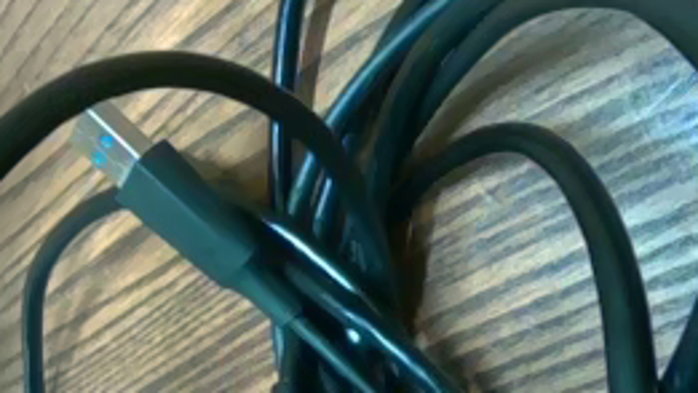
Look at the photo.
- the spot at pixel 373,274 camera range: 15.2 centimetres
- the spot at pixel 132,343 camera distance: 20.8 centimetres
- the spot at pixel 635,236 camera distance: 13.3 centimetres
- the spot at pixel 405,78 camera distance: 14.6 centimetres
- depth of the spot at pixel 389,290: 15.1 centimetres
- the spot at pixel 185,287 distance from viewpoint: 19.7 centimetres
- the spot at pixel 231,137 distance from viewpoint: 18.7 centimetres
